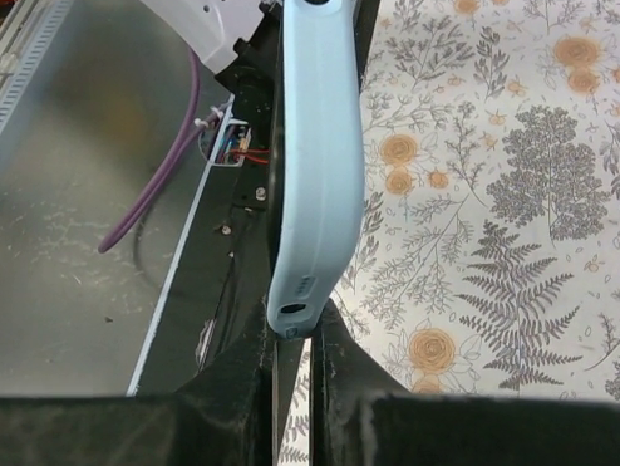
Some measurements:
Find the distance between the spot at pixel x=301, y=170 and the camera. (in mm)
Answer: 72 millimeters.
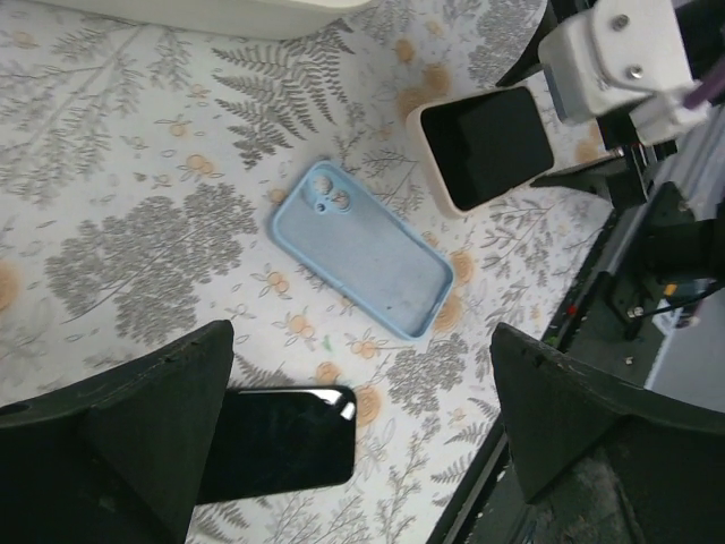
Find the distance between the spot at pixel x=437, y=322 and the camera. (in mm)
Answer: 375 millimeters.
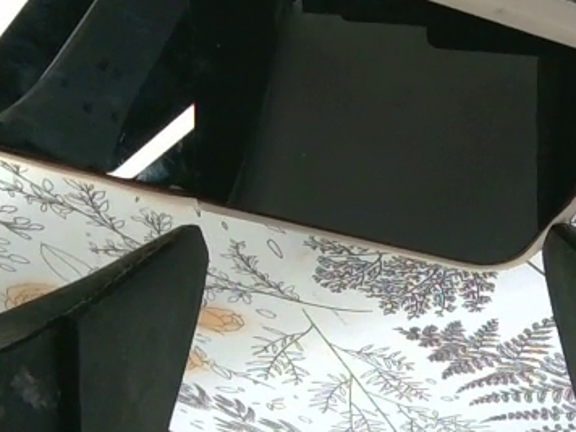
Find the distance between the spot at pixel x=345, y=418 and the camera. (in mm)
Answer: 281 millimeters.
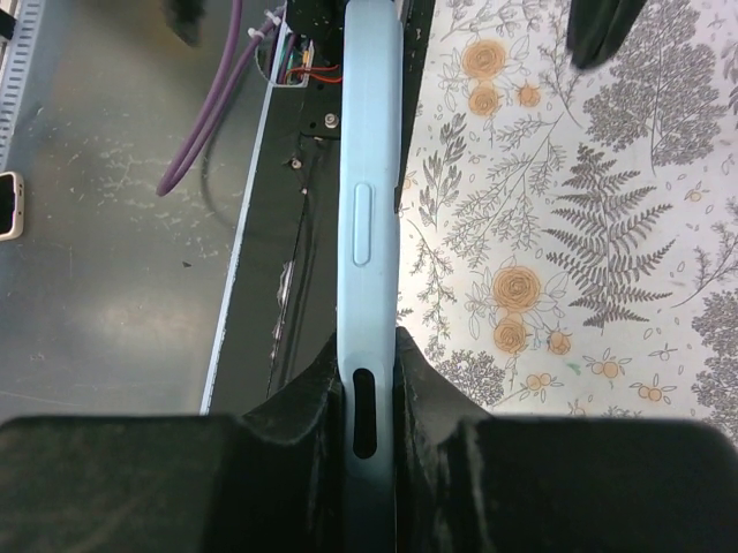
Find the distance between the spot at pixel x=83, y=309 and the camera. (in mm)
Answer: 491 millimeters.
